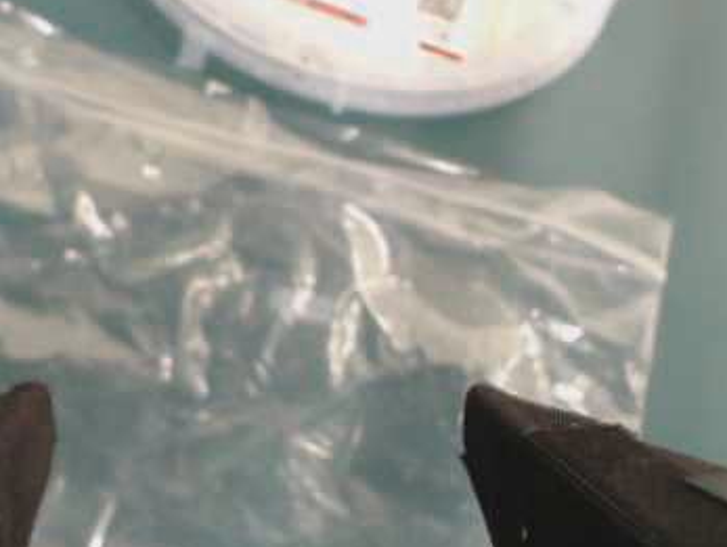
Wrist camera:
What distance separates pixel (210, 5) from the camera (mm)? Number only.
418
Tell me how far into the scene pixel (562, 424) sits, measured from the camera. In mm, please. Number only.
133
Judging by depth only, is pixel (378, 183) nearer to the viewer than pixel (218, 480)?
No
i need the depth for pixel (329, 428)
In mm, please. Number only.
350
